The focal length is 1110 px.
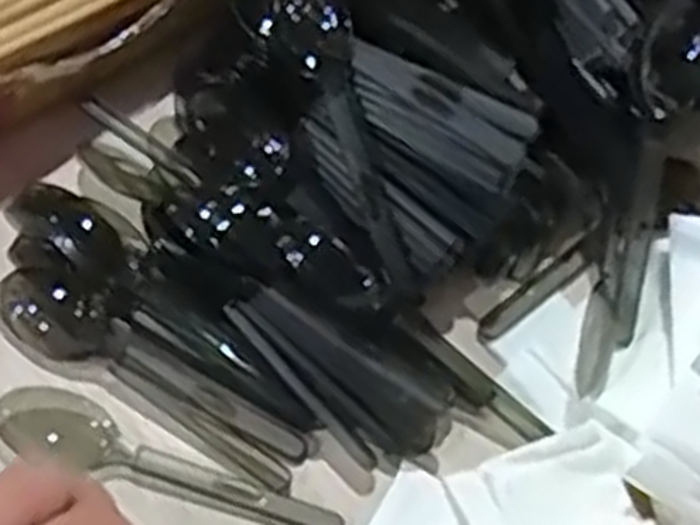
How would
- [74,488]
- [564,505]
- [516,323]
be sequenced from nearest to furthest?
[74,488]
[564,505]
[516,323]

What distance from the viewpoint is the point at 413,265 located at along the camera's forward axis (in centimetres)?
42.3

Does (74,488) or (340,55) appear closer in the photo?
(74,488)

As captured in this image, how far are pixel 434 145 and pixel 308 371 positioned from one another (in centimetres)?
9.7

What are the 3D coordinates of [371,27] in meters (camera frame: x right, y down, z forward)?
(0.008, -0.091, 0.434)

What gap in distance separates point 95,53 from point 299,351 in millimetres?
147

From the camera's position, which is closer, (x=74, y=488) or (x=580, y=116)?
(x=74, y=488)

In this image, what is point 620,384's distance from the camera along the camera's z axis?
1.402 feet

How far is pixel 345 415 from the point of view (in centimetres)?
41.3

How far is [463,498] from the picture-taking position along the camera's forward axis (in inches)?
15.83

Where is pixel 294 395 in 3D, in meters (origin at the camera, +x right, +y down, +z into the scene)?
(-0.020, 0.049, 0.413)

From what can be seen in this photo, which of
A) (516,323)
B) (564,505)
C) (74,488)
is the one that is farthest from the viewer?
(516,323)

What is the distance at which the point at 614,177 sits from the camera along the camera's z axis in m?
0.46

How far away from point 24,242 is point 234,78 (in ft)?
0.35

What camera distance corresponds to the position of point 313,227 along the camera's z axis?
42.4cm

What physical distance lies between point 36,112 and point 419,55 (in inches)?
6.15

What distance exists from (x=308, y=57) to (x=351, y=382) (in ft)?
0.39

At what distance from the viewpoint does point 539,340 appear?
0.45 metres

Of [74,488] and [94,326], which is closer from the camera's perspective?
[74,488]

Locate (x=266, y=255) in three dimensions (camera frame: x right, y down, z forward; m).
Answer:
(-0.032, -0.003, 0.421)

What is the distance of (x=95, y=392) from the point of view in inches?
16.26

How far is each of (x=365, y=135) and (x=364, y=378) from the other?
0.09 meters

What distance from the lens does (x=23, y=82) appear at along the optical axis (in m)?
0.42
